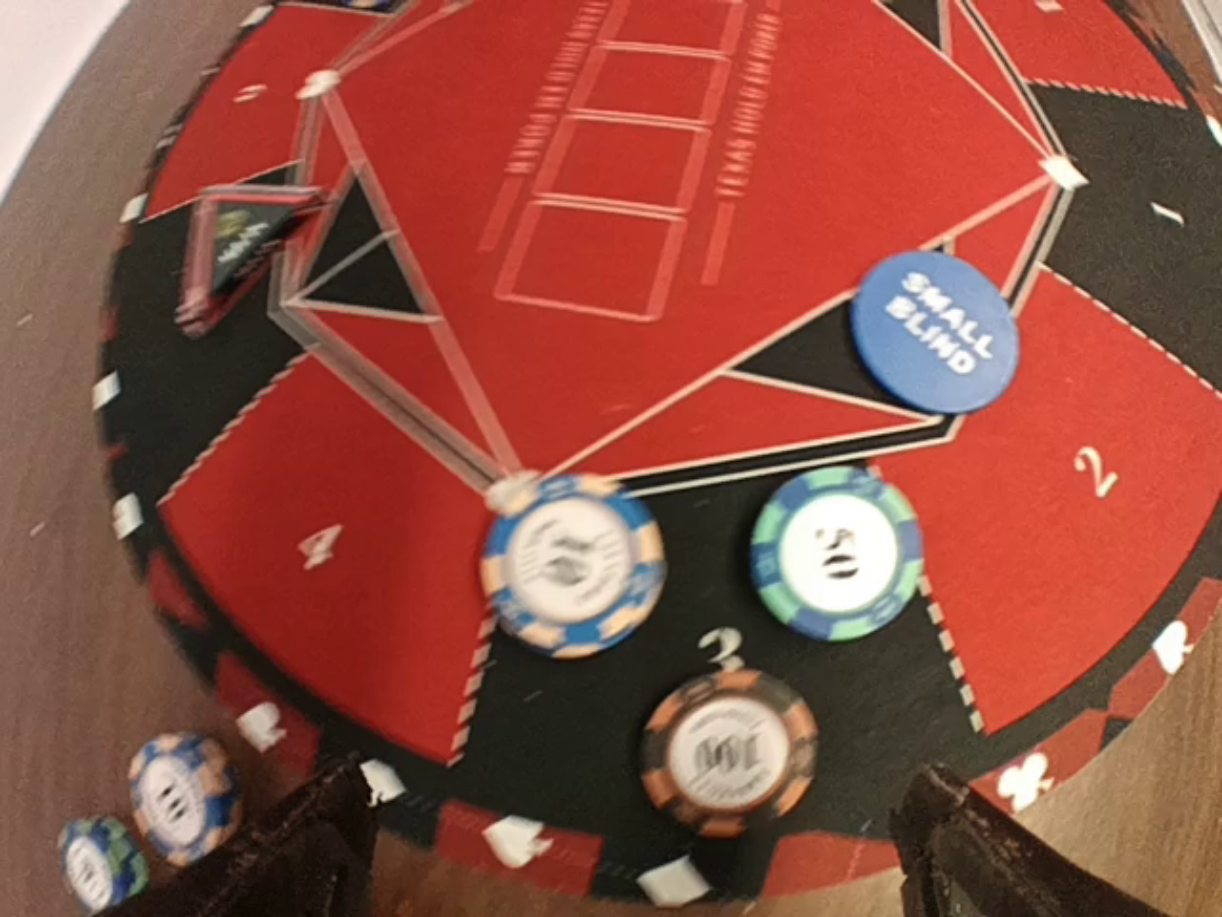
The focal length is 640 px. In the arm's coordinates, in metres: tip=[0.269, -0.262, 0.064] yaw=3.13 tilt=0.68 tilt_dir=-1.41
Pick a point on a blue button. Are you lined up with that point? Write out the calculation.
Blue button: pixel (936, 333)
Spot straight below the gripper: (665, 755)
Gap right in the image ≈ 0.075 m
Gap up in the image ≈ 0.104 m
Image right, in the arm's axes = (cos(yaw), sin(yaw)) = (cos(3.13), sin(3.13)) = (-1.000, 0.012)
Image up, in the arm's axes = (-sin(yaw), cos(yaw)) = (-0.012, -1.000)
Move = gap right * image right + gap up * image up = 0.075 * (-1.000, 0.012) + 0.104 * (-0.012, -1.000) = (-0.076, -0.103) m
New position = tip + move = (0.269, -0.262) + (-0.076, -0.103) = (0.193, -0.365) m
Distance to move = sqrt((-0.076)^2 + (-0.103)^2) = 0.128 m
Lined up (within 0.02 m)? 0.128 >= 0.02, so no
